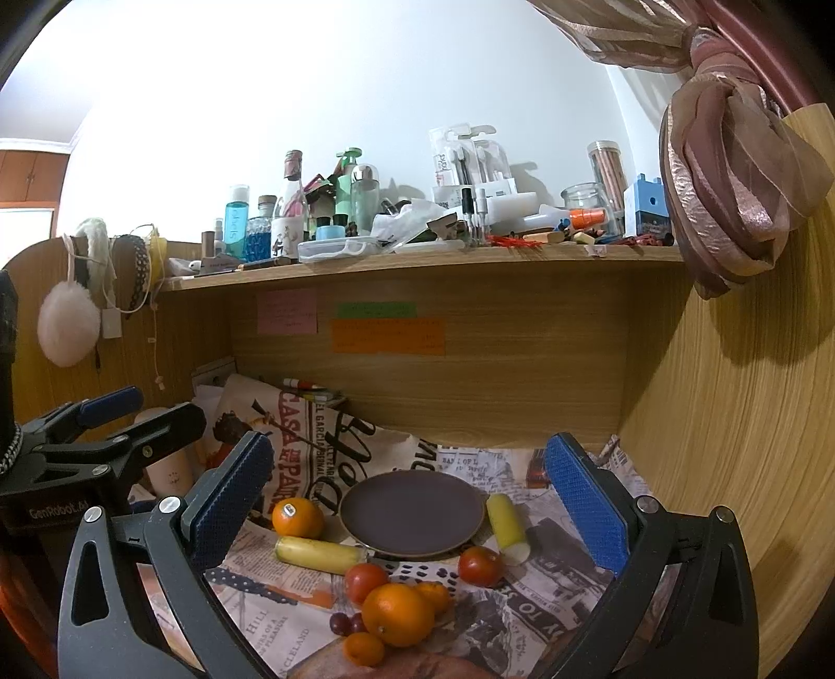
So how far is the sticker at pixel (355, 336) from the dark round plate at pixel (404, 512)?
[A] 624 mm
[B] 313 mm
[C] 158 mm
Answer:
[B]
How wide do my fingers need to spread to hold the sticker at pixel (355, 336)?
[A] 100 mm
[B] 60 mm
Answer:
[B]
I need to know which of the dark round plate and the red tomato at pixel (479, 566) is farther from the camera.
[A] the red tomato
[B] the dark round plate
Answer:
[B]
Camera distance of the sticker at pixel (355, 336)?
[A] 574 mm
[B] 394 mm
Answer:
[A]
